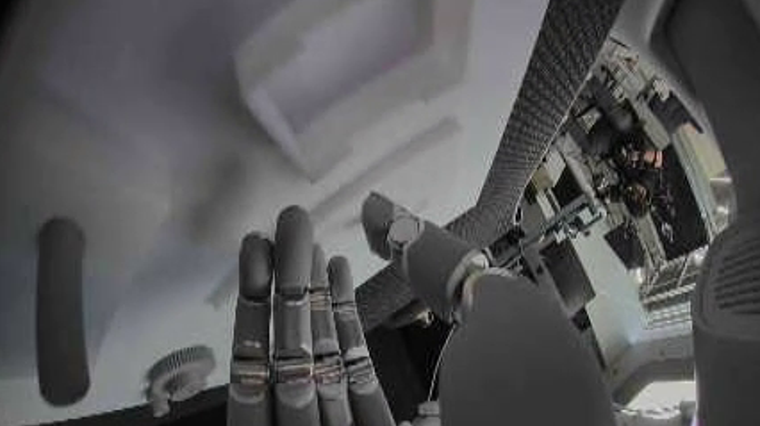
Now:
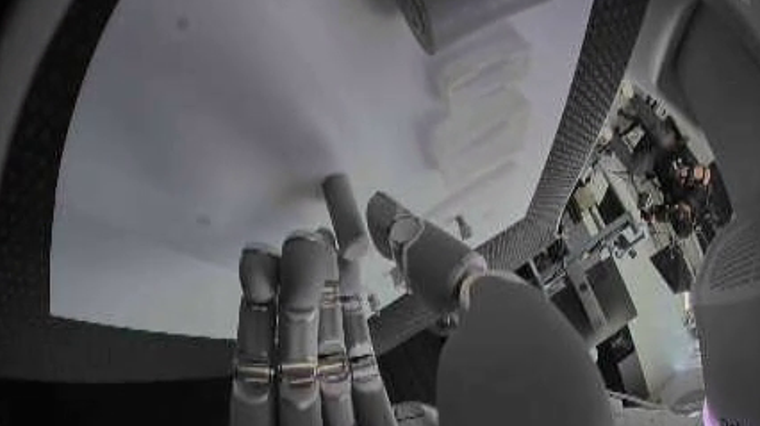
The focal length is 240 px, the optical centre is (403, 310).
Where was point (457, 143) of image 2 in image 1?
[333, 81]
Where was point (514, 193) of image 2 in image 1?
[462, 174]
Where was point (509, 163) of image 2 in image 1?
[451, 125]
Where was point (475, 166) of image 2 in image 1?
[386, 130]
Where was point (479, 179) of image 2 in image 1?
[398, 153]
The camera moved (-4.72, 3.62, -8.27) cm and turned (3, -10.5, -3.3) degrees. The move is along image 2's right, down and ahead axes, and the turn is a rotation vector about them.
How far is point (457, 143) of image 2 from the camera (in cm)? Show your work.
In image 1: (333, 81)
Lens distortion: too large to triangulate
Estimated depth ≈ 15.6 cm
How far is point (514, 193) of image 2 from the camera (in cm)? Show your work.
In image 1: (462, 174)
Lens distortion: too large to triangulate
Estimated depth ≈ 26.5 cm
